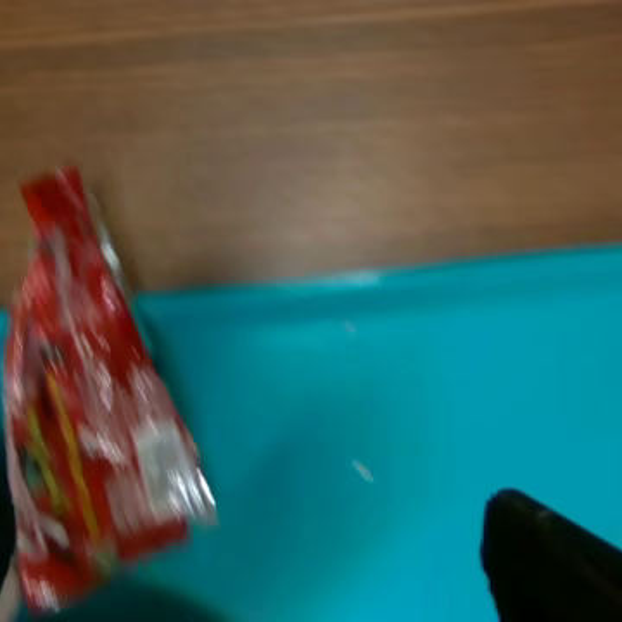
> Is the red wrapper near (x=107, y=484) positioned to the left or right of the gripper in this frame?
left
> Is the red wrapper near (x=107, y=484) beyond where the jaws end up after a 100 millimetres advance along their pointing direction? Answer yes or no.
no
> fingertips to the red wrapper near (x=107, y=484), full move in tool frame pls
left by 49 millimetres / down by 66 millimetres / forward by 77 millimetres
